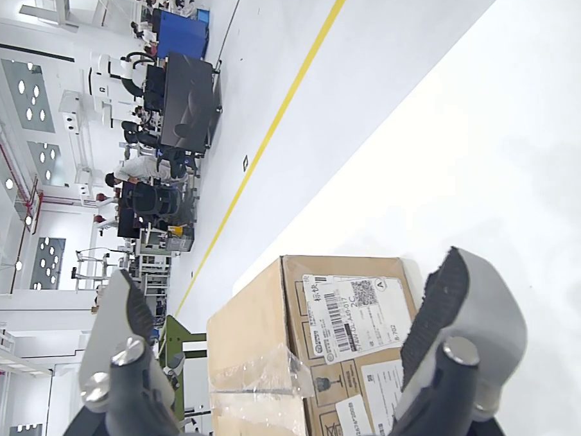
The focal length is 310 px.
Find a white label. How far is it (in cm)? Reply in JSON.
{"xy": [356, 316], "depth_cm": 29.8}
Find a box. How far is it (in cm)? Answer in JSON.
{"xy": [305, 349], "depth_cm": 26.3}
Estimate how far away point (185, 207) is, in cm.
477.4
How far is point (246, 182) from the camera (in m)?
2.837
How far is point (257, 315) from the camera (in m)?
0.333
